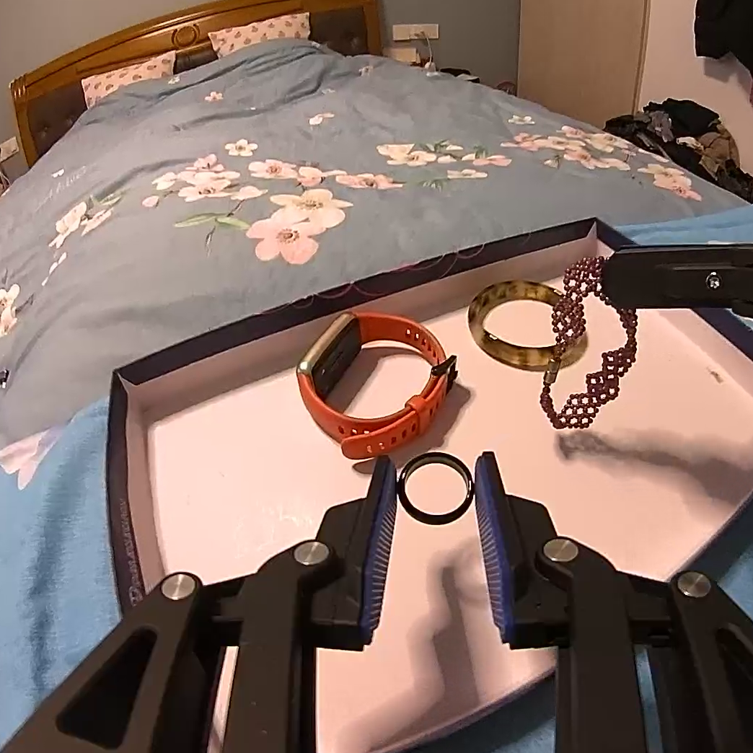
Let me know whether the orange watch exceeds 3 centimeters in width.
yes
